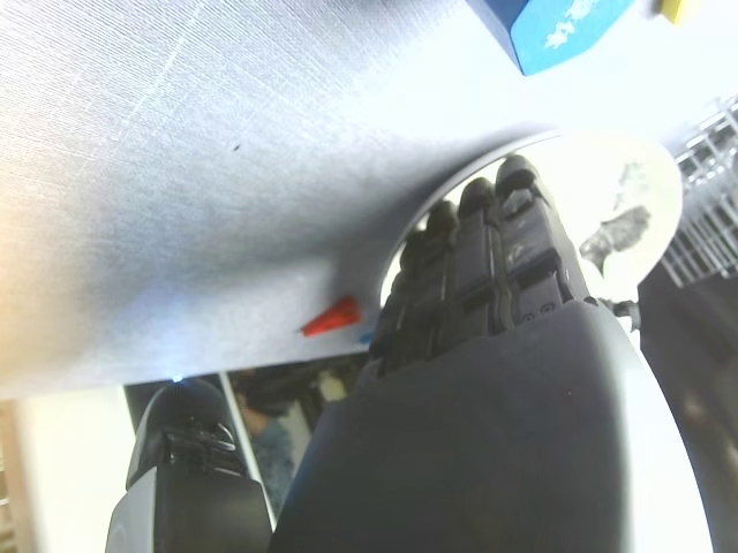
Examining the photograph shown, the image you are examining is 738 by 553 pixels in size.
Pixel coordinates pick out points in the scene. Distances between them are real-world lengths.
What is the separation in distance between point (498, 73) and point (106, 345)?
210mm

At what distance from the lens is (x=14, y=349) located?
0.150 m

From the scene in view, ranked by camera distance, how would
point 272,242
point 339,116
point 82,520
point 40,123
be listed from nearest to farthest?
point 40,123 < point 339,116 < point 272,242 < point 82,520

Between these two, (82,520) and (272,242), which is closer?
(272,242)

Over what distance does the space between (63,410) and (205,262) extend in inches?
18.27

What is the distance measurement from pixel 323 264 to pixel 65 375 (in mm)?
142

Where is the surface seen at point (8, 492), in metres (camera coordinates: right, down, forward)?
(-0.439, 0.226, 0.414)

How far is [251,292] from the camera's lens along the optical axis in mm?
204

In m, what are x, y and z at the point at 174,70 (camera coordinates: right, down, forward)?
(-0.050, -0.050, 0.085)

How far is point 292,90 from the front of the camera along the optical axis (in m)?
0.104

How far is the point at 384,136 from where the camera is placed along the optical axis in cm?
13.9

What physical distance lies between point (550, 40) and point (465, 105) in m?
0.068

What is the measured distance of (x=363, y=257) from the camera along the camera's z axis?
0.229 m

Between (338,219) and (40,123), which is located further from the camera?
(338,219)

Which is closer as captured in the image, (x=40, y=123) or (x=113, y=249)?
(x=40, y=123)

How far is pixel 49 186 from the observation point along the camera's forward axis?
0.095 meters

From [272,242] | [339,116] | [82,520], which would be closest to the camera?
[339,116]

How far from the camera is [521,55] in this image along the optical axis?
0.078 m

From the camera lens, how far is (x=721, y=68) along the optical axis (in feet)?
0.673

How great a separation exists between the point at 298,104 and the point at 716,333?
3.310 ft

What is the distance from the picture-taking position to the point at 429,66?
0.388 ft

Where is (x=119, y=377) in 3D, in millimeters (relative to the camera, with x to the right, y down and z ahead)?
(-164, 50, 224)

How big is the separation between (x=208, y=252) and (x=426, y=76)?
10.6cm
